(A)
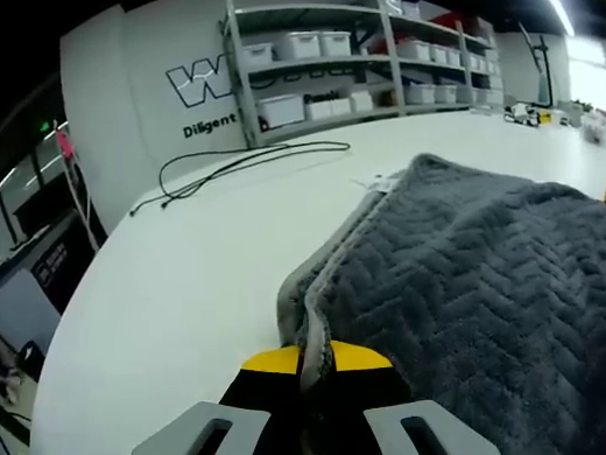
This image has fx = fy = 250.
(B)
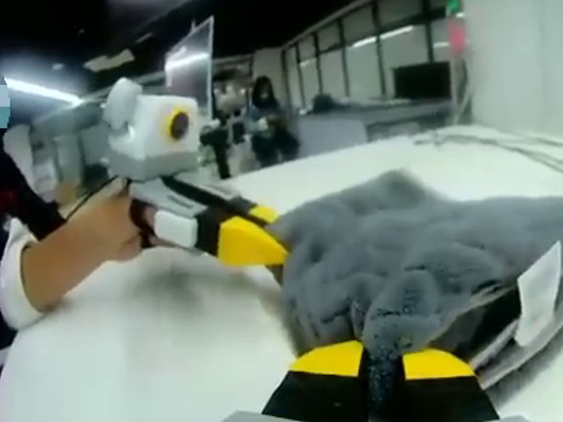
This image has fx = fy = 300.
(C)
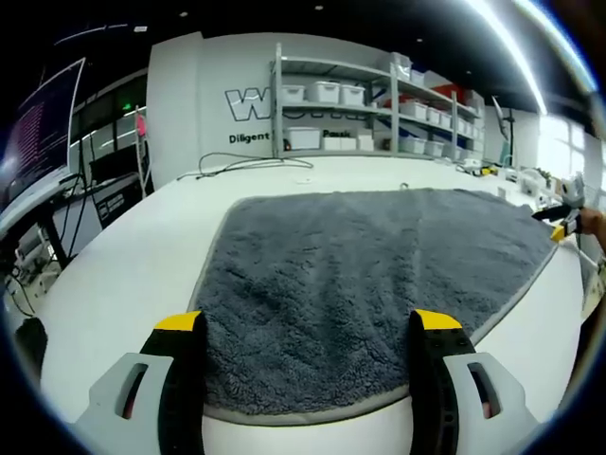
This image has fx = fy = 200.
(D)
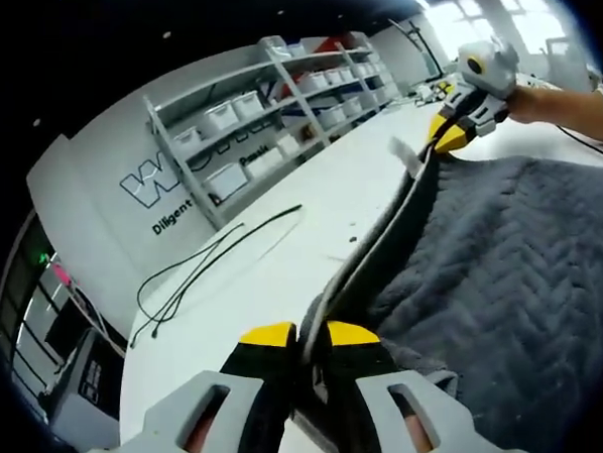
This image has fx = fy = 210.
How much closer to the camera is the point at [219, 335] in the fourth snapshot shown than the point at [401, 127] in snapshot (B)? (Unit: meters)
1.92 metres.
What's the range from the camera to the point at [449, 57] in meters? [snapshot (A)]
2.25 metres.
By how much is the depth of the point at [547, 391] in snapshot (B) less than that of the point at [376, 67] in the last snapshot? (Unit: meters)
3.06 metres.
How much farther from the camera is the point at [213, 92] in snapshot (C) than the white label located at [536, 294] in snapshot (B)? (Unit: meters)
1.89 metres.
